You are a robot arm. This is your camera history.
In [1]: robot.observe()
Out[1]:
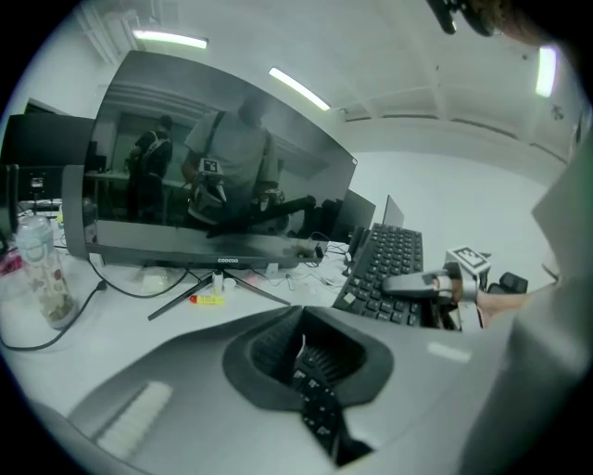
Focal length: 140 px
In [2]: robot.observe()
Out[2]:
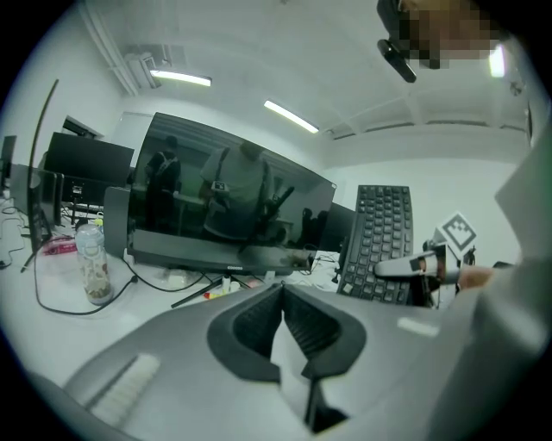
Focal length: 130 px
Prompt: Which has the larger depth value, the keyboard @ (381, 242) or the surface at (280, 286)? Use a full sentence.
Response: Between the keyboard @ (381, 242) and the surface at (280, 286), the more distant from the lens is the keyboard @ (381, 242).

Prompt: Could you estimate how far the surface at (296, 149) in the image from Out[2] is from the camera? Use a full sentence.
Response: The range from the camera to the surface at (296, 149) in the image from Out[2] is 119.3 inches.

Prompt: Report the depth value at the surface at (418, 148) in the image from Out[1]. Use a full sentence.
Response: Relative to the camera, the surface at (418, 148) in the image from Out[1] sits at a depth of 69.3 inches.

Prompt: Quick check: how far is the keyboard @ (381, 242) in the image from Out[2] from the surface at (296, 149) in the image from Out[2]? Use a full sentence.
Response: Measured in 3D, the distance from the keyboard @ (381, 242) in the image from Out[2] to the surface at (296, 149) in the image from Out[2] is 132.5 inches.

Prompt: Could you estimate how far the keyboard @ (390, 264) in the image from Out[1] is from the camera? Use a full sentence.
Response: The camera sees the keyboard @ (390, 264) in the image from Out[1] at a depth of 9.1 inches.

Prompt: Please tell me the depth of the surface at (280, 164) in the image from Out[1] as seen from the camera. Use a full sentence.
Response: Measured from the camera, the surface at (280, 164) in the image from Out[1] is 10.7 inches away.

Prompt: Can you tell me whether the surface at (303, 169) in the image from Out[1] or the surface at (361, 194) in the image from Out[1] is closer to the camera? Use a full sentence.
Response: Between the surface at (303, 169) in the image from Out[1] and the surface at (361, 194) in the image from Out[1], the one more in the foreground is the surface at (303, 169) in the image from Out[1].

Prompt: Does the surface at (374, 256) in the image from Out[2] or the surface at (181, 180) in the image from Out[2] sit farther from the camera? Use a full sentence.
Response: Of the surface at (374, 256) in the image from Out[2] and the surface at (181, 180) in the image from Out[2], the one with the larger depth is the surface at (181, 180) in the image from Out[2].

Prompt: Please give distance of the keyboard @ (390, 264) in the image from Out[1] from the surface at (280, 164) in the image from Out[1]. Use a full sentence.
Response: The vector from the keyboard @ (390, 264) in the image from Out[1] to the surface at (280, 164) in the image from Out[1] has a length of 11.6 inches.

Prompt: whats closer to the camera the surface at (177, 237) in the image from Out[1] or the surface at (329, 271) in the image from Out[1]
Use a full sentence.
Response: The surface at (177, 237) in the image from Out[1] and the surface at (329, 271) in the image from Out[1] differ in depth, and the closer of them is the surface at (177, 237) in the image from Out[1].

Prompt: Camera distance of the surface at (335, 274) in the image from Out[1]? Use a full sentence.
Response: The depth of the surface at (335, 274) in the image from Out[1] is 26.0 inches.

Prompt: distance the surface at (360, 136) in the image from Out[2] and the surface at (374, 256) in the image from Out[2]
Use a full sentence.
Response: From the surface at (360, 136) in the image from Out[2] to the surface at (374, 256) in the image from Out[2] it is 148.5 inches.

